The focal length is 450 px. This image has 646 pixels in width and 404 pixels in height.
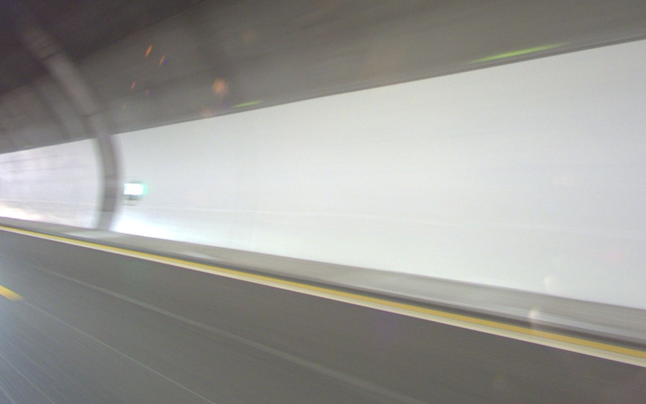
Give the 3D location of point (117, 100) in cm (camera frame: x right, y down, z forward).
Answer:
(-589, -284, 1290)

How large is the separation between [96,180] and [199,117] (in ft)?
22.6

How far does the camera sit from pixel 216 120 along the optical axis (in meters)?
10.5

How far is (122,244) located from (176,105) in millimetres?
3585

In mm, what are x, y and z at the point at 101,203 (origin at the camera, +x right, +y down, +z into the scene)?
(-7403, 47, 15235)

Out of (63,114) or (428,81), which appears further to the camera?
(63,114)

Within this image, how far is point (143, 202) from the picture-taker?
1335 cm

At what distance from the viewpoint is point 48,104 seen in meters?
15.8

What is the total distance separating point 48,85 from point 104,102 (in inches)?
126

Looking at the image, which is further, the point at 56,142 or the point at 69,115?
the point at 56,142

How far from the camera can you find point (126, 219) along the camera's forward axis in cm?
1392

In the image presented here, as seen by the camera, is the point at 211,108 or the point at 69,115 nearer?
the point at 211,108

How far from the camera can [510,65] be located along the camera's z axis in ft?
19.5

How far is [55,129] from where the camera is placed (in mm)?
16823

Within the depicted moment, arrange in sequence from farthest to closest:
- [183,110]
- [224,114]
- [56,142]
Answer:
[56,142] → [183,110] → [224,114]

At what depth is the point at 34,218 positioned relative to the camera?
19.2 metres

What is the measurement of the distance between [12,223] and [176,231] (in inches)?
442

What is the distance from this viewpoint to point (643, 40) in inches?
194

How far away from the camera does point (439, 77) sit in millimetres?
6600

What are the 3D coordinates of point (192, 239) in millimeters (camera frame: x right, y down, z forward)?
(-3202, 892, 11203)

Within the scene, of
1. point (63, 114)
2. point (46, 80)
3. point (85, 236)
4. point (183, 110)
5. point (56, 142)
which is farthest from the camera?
point (56, 142)

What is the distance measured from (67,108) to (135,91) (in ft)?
15.3

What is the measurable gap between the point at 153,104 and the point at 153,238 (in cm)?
355
